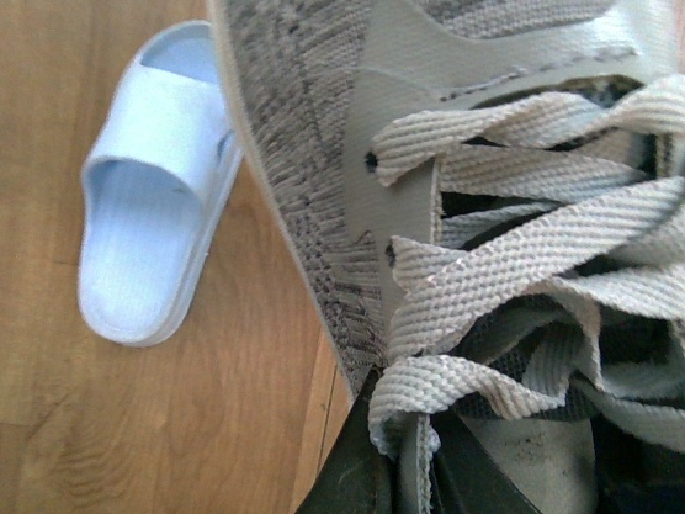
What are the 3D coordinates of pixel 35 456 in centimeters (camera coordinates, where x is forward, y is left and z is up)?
(36.9, 23.6, -15.3)

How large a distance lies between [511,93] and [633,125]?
19 mm

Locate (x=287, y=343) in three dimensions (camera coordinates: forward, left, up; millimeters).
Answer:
(360, 40, -64)

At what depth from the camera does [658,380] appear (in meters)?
0.077

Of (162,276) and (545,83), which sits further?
(162,276)

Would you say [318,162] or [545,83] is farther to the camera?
[318,162]

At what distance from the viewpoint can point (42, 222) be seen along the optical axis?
13.84 inches

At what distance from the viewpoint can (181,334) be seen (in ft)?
1.181

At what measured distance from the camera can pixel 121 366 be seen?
0.363 metres

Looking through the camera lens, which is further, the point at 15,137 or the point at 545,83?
the point at 15,137

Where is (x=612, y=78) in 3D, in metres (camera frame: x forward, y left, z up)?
(0.077, -0.042, 0.028)

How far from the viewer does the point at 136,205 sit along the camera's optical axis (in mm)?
320

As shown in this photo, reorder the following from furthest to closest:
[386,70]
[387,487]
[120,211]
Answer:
[120,211] → [386,70] → [387,487]

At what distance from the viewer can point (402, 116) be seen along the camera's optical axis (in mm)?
85

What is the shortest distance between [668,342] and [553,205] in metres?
0.028

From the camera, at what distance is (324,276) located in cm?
10.7

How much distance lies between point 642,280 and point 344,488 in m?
0.052

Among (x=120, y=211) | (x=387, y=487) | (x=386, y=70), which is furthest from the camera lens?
(x=120, y=211)

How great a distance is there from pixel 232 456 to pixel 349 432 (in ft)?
1.088

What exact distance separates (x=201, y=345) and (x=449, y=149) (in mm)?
320

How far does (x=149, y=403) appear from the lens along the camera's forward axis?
0.365m

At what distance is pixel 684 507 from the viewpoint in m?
0.081

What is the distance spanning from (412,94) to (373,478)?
0.202 ft
